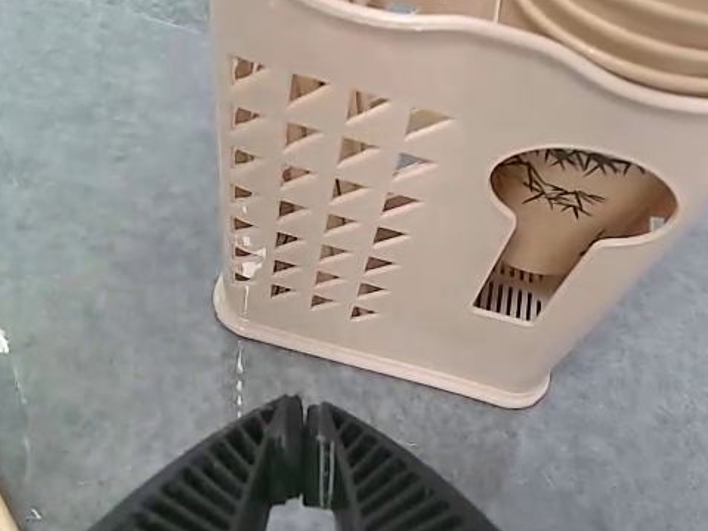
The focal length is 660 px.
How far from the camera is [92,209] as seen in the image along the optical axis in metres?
0.301

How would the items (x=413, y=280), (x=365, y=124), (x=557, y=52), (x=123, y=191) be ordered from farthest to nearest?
(x=123, y=191)
(x=413, y=280)
(x=365, y=124)
(x=557, y=52)

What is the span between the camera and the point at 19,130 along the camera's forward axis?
321 millimetres

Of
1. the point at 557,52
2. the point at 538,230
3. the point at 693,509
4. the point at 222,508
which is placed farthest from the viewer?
the point at 693,509

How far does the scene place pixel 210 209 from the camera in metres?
0.312

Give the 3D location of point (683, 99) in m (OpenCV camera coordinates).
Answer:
(0.071, -0.036, 0.146)

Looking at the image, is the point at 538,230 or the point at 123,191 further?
the point at 123,191

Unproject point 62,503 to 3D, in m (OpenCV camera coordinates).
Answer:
(-0.099, 0.081, 0.225)

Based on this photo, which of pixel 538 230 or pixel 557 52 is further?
pixel 538 230

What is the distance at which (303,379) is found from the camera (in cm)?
26.7

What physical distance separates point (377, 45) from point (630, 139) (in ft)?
0.207

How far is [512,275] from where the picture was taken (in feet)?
0.736

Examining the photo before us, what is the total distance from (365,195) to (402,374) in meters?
0.101

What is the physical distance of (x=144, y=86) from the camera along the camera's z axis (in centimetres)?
35.4

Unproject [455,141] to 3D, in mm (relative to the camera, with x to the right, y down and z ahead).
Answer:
(26, -32, 172)

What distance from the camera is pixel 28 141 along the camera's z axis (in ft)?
1.045

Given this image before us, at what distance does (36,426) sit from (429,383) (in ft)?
0.489

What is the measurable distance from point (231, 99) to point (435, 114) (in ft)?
0.180

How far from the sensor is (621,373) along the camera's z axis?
0.965ft

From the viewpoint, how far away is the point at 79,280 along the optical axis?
10.96 inches

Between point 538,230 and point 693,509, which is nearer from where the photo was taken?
point 538,230

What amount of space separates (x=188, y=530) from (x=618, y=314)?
0.882ft

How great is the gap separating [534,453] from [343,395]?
80mm
